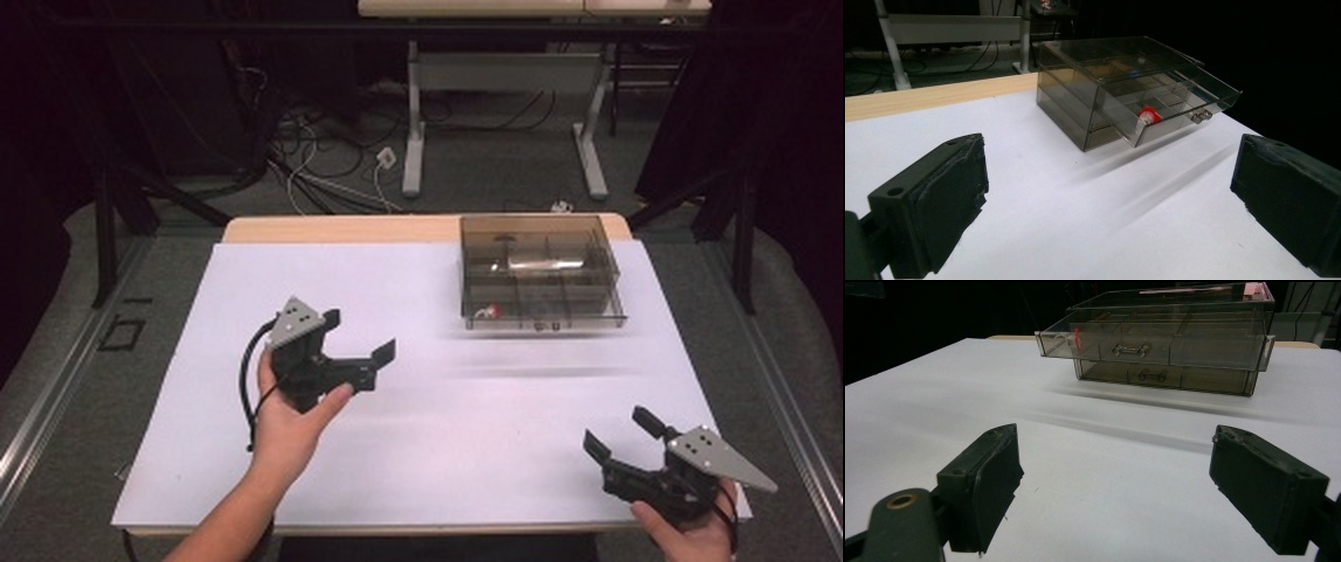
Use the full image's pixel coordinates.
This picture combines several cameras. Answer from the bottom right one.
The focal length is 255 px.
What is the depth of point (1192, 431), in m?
0.257
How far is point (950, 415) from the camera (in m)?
0.347
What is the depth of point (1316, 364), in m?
0.344
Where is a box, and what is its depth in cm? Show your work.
Location: (1173, 337)
Edge pixels: (1036, 339), (1273, 339)
Size in pixels = 1273 - 1036 = 237 px
Actual size ~ 22.6 cm
Depth = focal length * actual size / size in pixels = 255 * 22.6 / 237 = 24.3 cm
